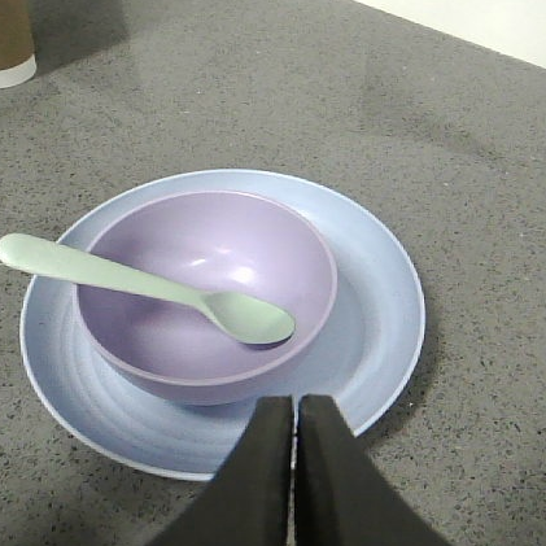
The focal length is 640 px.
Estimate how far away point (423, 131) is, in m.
0.54
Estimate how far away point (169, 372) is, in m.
0.35
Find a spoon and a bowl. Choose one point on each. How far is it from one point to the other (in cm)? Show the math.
Spoon: pixel (253, 322), depth: about 36.6 cm
Bowl: pixel (204, 239), depth: about 39.1 cm
Difference across the image: about 5.8 cm
Depth difference = 39.1 - 36.6 = 2.5 cm
Total distance = sqrt(difference across the image^2 + depth difference^2) = sqrt(5.8^2 + 2.5^2) = 6.3 cm
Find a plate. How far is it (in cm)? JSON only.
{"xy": [359, 362], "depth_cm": 37.1}
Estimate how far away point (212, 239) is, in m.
0.39
